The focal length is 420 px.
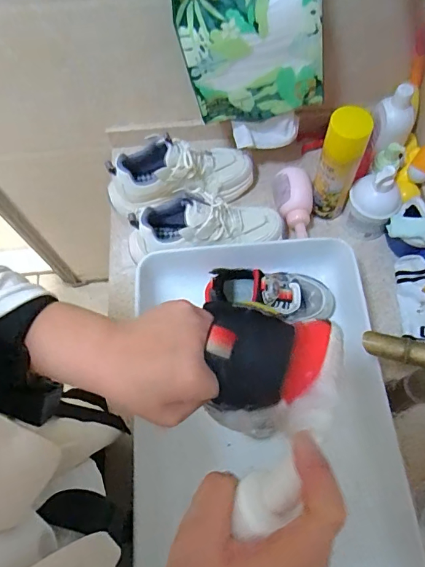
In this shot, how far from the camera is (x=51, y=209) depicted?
1.046 m

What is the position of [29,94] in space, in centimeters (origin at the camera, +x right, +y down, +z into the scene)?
(-31.7, -33.3, 76.7)

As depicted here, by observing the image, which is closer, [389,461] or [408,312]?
[389,461]

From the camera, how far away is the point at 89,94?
0.761 meters

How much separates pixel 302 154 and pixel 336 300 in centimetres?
33.6

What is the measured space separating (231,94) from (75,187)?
490mm

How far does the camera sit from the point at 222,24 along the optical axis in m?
0.556

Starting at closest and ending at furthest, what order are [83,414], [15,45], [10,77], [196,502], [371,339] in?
[196,502]
[371,339]
[83,414]
[15,45]
[10,77]

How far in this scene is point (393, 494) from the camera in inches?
20.88

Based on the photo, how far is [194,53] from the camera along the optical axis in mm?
590

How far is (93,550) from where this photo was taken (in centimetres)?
28.8

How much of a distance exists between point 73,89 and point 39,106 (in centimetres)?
8.4

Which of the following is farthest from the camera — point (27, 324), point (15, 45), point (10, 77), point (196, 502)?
point (10, 77)

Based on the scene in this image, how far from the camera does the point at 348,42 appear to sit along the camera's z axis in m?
0.690

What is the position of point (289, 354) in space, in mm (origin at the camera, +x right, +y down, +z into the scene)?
(51, 46, 273)

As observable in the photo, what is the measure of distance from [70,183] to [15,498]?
826 mm

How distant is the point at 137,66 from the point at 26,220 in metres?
0.538

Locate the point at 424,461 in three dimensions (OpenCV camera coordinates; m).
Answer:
(0.312, 0.261, 0.597)

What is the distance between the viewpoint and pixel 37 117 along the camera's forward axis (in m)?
0.816

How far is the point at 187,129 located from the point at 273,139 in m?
0.187

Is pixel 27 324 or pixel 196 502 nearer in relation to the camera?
pixel 196 502

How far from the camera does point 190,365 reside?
0.907 ft

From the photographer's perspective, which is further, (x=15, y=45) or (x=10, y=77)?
(x=10, y=77)
